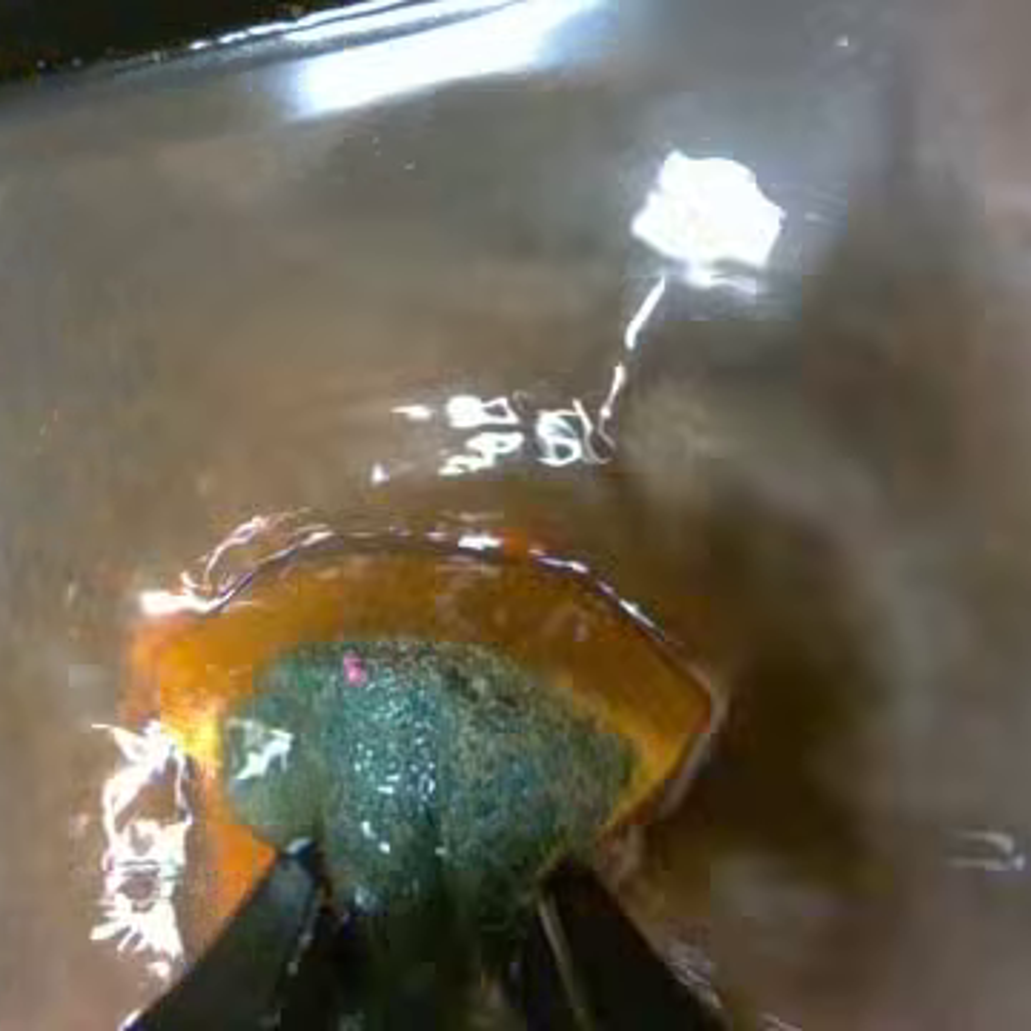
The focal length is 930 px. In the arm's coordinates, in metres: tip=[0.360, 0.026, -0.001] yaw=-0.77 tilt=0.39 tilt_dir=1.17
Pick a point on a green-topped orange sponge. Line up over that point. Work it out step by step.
Green-topped orange sponge: at (436, 757)
Spot straight below the gripper: (425, 852)
Offset right in the image: about 0.004 m
Offset up in the image: about 0.016 m
Image right, in the arm's axes = (cos(yaw), sin(yaw)) = (cos(-0.77), sin(-0.77)) = (0.718, -0.696)
Image up, in the arm's axes = (-sin(yaw), cos(yaw)) = (0.696, 0.718)
Move = offset right * image right + offset up * image up = 0.004 * (0.718, -0.696) + 0.016 * (0.696, 0.718) = (0.014, 0.009) m
Goal = tip + move = (0.360, 0.026) + (0.014, 0.009) = (0.374, 0.035) m
Distance to move = sqrt(0.014^2 + 0.009^2) = 0.017 m
Lined up before moving (within 0.02 m)? 0.017 < 0.02, so yes
